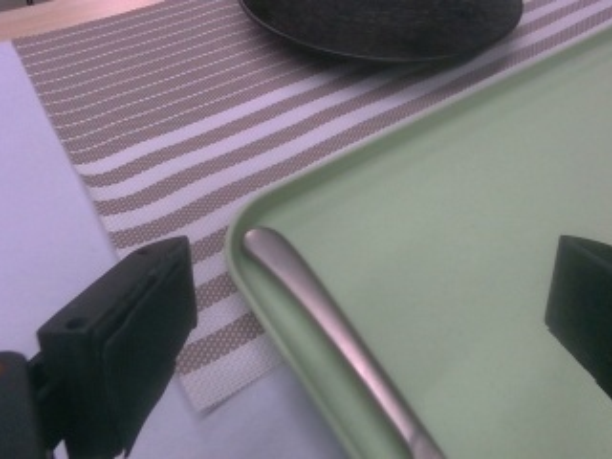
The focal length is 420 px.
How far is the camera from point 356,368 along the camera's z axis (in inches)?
6.19

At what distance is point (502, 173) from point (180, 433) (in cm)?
19.4

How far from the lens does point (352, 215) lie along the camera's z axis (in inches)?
7.94

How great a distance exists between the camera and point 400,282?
0.595 feet

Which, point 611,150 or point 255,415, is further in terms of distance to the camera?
point 611,150

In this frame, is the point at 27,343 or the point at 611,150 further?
the point at 611,150

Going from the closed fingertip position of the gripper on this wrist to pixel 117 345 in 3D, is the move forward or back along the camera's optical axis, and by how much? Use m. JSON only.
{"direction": "back", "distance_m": 0.046}

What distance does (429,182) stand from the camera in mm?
213

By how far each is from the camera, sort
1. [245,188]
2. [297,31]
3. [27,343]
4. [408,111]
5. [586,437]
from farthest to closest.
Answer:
[297,31] > [408,111] > [245,188] > [27,343] > [586,437]

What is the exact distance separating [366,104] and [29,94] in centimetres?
20.8

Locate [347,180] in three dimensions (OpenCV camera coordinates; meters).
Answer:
(0.022, -0.025, 0.214)

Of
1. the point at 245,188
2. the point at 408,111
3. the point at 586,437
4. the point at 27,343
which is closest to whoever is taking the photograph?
the point at 586,437

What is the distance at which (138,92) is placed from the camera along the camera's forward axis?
26.4cm

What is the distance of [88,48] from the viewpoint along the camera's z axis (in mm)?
295

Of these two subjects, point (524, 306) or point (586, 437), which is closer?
point (586, 437)

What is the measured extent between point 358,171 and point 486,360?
4.30 inches

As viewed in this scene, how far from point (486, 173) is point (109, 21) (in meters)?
0.291

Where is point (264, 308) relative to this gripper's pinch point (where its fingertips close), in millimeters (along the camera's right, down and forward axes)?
(-33, 25, 60)

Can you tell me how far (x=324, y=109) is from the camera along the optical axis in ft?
0.828

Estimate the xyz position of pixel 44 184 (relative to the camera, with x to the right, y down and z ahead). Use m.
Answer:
(-0.133, -0.023, 0.219)

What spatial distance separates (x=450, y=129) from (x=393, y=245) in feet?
0.298

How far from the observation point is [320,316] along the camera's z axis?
6.74 inches

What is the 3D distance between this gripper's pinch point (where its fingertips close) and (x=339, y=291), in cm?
6.9

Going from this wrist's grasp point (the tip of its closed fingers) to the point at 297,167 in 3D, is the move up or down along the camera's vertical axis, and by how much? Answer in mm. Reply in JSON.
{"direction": "up", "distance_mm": 41}

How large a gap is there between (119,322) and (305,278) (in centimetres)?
11.7

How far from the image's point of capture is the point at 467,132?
235 millimetres

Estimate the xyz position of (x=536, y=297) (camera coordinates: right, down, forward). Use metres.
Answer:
(0.101, 0.030, 0.176)
